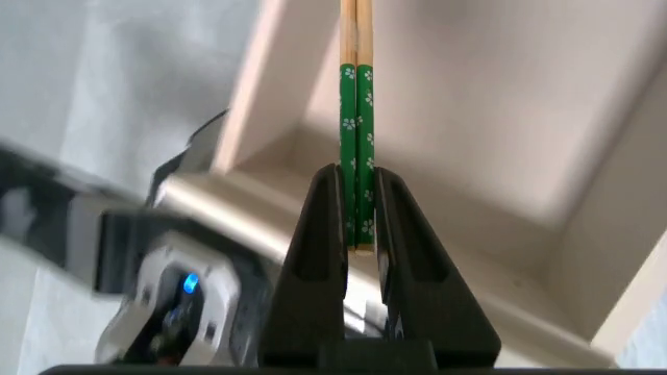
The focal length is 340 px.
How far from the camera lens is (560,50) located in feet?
1.126

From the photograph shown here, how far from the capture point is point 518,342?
0.797ft

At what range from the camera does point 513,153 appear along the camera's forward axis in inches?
14.66

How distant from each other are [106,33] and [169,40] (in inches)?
8.41

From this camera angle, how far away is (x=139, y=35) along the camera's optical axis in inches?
35.48

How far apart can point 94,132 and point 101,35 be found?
0.284 meters

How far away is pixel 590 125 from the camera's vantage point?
34.4 centimetres

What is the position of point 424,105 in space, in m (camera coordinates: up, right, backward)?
(0.093, 0.107, -0.394)

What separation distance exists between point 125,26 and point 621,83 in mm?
1067

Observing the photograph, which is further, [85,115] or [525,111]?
[85,115]

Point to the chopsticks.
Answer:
(356, 115)

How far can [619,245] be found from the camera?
273 millimetres

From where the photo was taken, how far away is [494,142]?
377mm

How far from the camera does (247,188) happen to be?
33.1 cm

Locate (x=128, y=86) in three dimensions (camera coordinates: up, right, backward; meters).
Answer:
(0.276, -0.564, -0.942)

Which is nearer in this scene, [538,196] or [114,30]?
[538,196]

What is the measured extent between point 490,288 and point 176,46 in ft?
2.963
